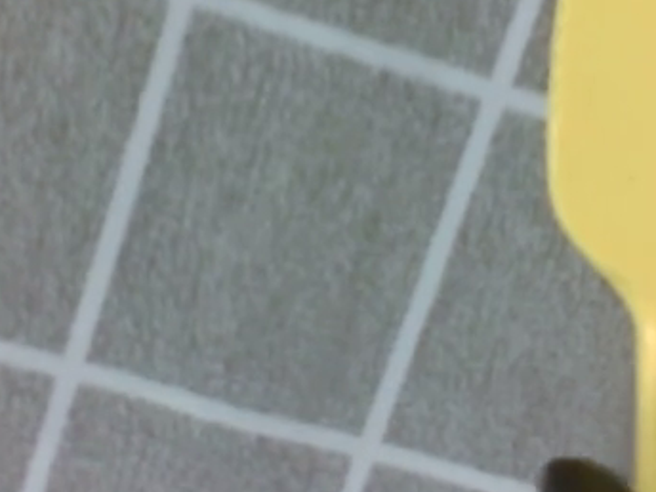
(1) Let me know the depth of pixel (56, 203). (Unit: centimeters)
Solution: 13.3 centimeters
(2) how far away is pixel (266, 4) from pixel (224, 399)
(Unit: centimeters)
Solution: 4.8 centimeters
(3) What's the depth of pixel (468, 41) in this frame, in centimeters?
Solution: 13.4 centimeters
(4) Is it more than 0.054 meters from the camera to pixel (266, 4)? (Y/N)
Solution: Y
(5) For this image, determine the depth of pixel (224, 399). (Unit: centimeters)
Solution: 14.2 centimeters
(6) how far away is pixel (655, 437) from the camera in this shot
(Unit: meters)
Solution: 0.150 meters
